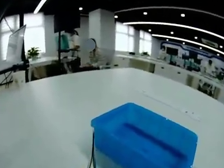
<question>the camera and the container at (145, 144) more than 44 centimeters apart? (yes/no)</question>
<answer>no</answer>
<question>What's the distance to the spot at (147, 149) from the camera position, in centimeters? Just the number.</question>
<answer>20</answer>
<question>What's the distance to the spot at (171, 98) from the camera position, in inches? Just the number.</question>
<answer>19</answer>
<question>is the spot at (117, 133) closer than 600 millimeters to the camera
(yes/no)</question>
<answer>yes</answer>
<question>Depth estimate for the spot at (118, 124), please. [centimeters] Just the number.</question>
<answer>24</answer>
